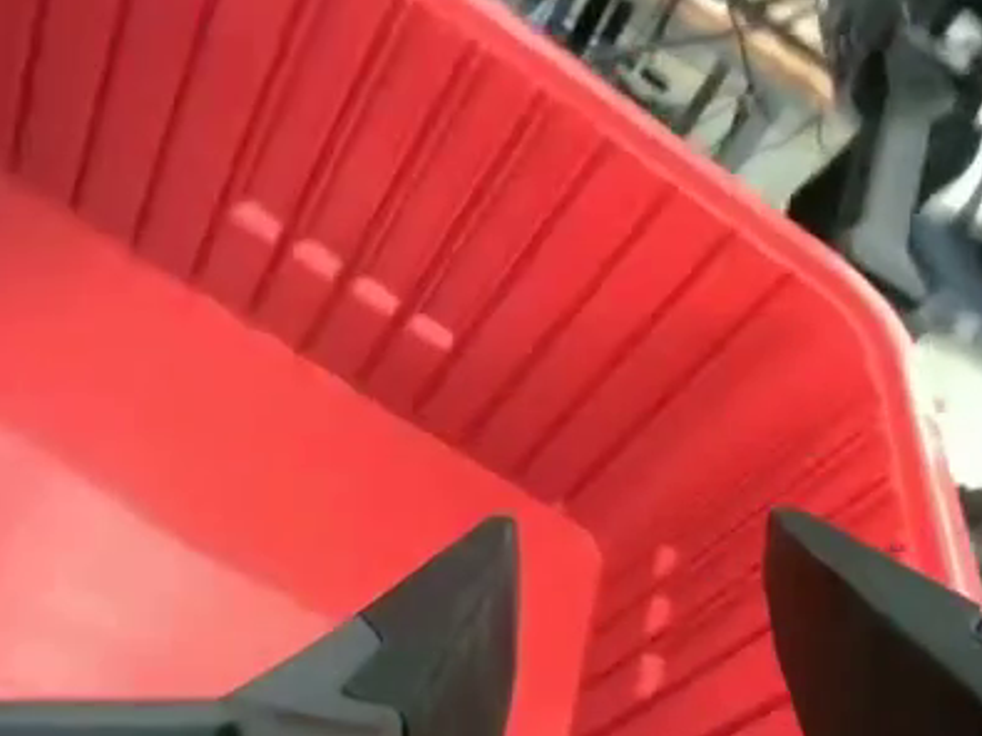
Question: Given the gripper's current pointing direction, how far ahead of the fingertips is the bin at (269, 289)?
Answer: 29.4 cm

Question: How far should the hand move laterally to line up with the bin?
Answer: 16.2 cm to the left

